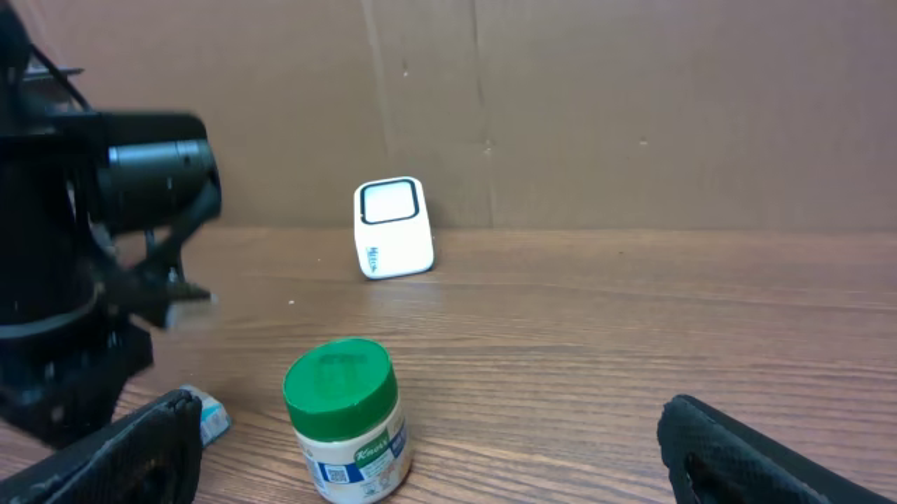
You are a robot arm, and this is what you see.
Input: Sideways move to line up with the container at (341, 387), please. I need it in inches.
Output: 2.4 to the left
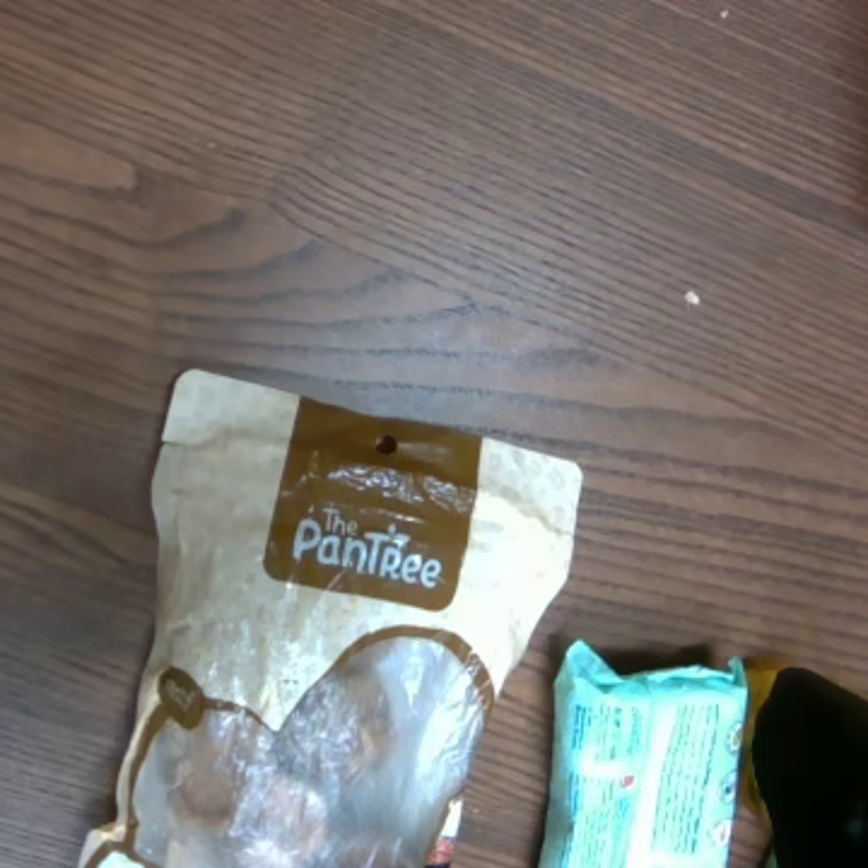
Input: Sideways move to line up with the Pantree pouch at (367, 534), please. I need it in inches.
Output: 0.4 to the right
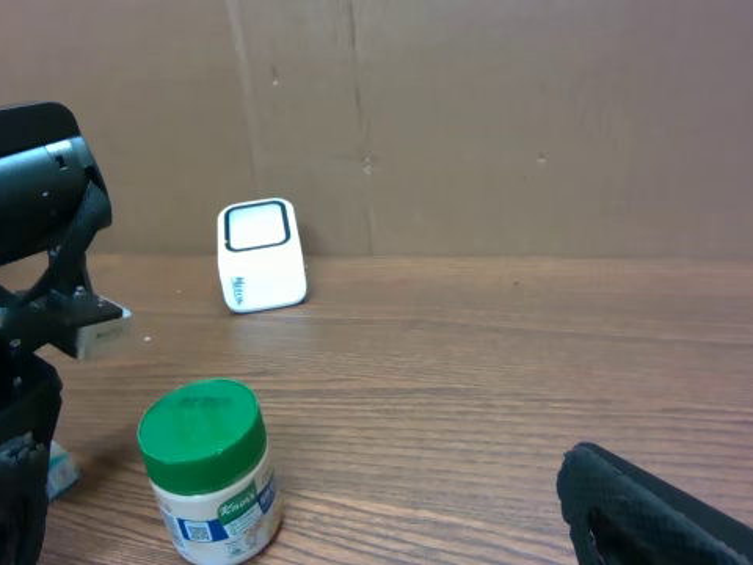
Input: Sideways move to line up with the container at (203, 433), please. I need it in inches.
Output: 2.4 to the left
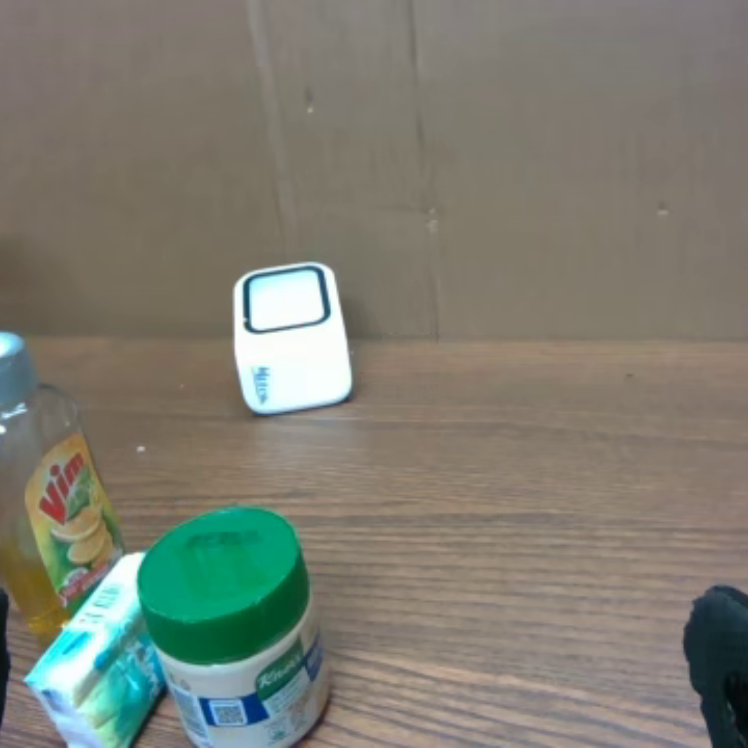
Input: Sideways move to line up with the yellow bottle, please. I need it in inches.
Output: 6.1 to the left
